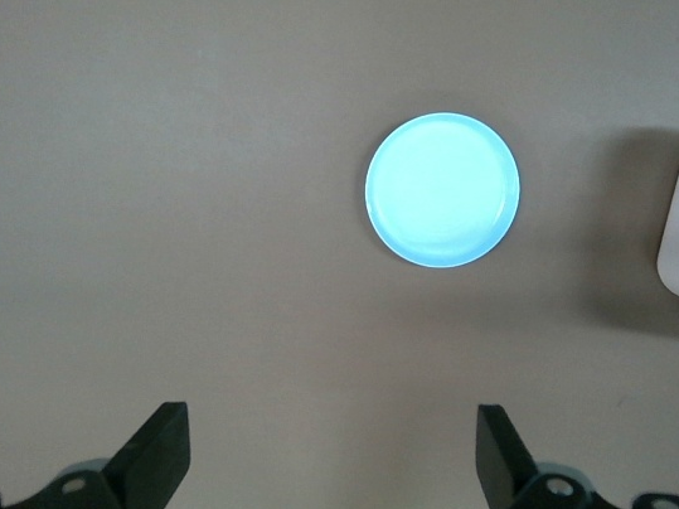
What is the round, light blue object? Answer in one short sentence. It looks like a small plate or shallow dish.
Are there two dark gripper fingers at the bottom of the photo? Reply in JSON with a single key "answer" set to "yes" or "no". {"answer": "yes"}
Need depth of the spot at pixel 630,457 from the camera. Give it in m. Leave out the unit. 0.644
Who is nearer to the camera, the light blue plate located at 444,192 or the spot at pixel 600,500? spot at pixel 600,500
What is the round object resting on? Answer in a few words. A plain greyish surface.
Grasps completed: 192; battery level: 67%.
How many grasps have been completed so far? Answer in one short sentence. So far, 192 grasps have been completed.
